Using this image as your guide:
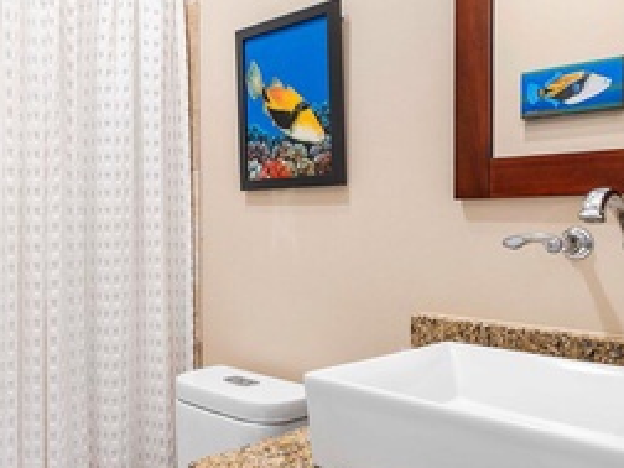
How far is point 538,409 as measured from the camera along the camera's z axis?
3.75 feet

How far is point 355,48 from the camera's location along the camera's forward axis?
151 cm

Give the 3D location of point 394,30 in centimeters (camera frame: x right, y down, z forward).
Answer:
(17, -43, 144)

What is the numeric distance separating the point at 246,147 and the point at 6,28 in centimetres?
66

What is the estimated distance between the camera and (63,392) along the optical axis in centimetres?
155

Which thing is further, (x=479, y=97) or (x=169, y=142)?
(x=169, y=142)

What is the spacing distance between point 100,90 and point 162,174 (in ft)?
0.92

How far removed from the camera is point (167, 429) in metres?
1.79

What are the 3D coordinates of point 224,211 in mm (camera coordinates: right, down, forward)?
(-259, -63, 1841)

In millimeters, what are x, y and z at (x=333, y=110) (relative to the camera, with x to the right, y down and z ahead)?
(38, -284, 1528)

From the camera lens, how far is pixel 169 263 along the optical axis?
6.00ft

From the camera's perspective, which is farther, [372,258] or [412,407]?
[372,258]

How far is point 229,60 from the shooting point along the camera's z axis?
1808 millimetres

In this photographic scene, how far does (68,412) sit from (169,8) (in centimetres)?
114

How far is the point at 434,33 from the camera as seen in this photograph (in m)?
1.38

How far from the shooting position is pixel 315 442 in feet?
3.15

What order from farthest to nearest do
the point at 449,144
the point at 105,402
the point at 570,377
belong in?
the point at 105,402
the point at 449,144
the point at 570,377

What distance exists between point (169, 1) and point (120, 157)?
0.49 meters

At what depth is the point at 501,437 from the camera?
2.51ft

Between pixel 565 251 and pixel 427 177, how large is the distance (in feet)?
1.06

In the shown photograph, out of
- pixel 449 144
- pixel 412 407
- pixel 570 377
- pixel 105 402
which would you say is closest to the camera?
pixel 412 407

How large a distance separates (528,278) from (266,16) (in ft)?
3.02

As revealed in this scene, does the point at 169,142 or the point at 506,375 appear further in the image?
the point at 169,142
